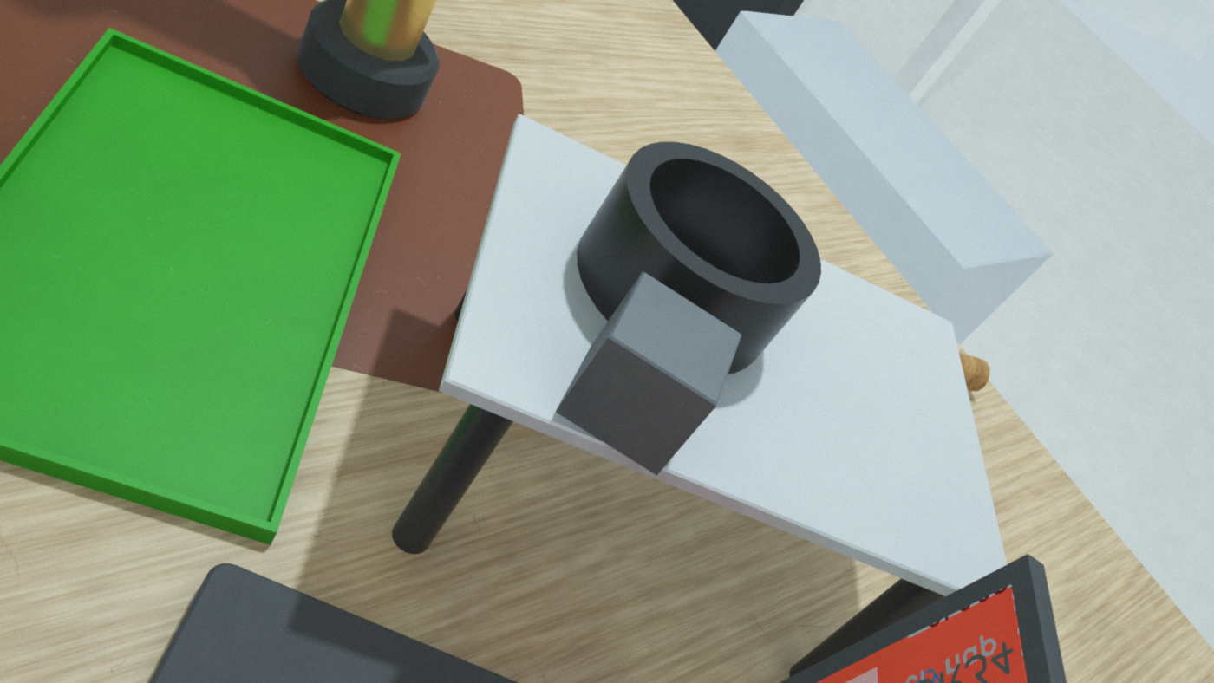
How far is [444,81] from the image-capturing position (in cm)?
76.2

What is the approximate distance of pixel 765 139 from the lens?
93.2 centimetres

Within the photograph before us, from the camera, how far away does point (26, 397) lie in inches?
17.99

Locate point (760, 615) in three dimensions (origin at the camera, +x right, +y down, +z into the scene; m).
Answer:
(0.080, 0.143, 0.573)

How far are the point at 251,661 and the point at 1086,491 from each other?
2096mm

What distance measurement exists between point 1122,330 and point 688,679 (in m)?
2.598

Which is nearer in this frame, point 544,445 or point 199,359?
point 199,359

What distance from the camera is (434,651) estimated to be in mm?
458

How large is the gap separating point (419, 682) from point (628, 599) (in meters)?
0.128

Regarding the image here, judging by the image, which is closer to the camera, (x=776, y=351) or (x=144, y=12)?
(x=776, y=351)

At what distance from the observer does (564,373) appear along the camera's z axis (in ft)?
1.441

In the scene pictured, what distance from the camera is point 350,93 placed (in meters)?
0.677

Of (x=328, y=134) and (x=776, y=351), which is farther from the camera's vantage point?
(x=328, y=134)

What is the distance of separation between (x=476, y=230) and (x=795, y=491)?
29.6 cm

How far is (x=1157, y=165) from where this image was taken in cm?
381.7

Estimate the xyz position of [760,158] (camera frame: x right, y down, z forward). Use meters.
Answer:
(0.126, -0.151, 0.905)

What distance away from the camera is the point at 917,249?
1673 mm
